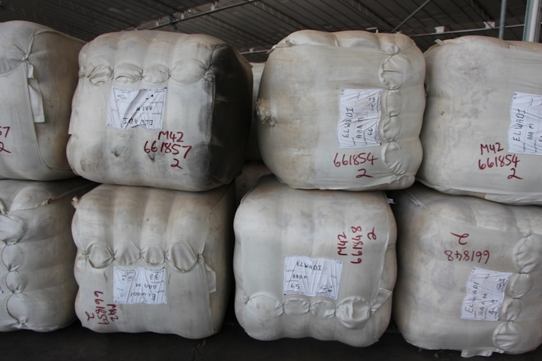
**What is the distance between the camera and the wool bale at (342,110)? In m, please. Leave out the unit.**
1.86

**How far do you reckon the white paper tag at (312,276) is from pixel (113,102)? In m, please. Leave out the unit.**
1.30

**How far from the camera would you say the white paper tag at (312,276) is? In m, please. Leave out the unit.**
1.91

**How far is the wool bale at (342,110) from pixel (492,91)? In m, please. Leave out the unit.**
0.72

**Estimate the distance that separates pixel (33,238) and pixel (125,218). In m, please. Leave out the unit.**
0.54

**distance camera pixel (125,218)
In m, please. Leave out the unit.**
1.97

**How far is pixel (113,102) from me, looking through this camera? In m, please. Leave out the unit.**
1.90

